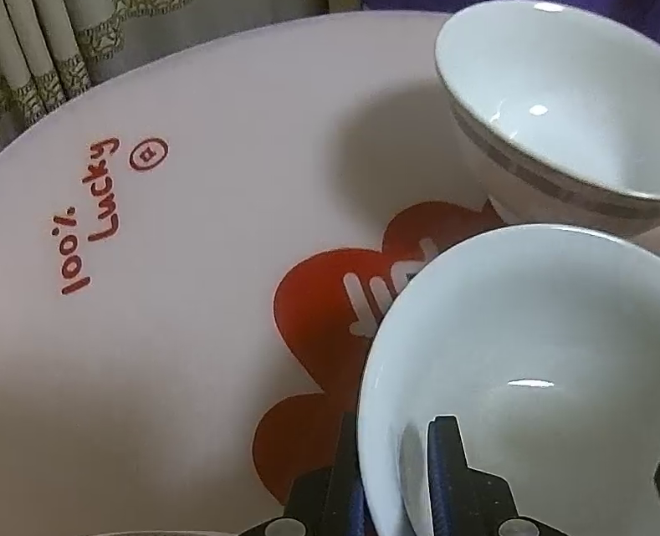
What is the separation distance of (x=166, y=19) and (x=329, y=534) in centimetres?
101.8

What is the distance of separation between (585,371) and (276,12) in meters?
1.172

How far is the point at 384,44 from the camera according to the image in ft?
1.016

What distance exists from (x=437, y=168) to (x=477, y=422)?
140 millimetres

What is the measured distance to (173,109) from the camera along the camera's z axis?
276 millimetres

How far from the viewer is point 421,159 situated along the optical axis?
0.258 m

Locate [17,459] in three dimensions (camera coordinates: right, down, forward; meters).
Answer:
(-0.125, 0.072, 0.173)

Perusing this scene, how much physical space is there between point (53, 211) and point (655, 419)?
27.2cm

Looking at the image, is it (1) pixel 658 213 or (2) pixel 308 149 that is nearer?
(1) pixel 658 213

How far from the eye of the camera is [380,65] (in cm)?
29.7

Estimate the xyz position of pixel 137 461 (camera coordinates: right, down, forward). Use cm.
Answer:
(-7.1, 6.8, 17.6)

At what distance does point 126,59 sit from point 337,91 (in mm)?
757

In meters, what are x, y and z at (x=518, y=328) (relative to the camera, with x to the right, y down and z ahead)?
(0.057, 0.018, 0.155)

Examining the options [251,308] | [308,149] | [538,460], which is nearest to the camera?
[538,460]

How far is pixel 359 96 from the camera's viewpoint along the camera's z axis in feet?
0.923

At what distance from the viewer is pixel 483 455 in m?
0.148

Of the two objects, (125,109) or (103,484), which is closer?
(103,484)

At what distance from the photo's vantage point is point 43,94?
0.727m

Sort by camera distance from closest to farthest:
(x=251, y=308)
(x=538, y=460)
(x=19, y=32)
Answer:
(x=538, y=460)
(x=251, y=308)
(x=19, y=32)

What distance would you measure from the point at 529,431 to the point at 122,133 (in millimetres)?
244

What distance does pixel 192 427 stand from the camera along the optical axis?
0.184 metres

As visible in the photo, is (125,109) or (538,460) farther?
(125,109)

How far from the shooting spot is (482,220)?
0.238m
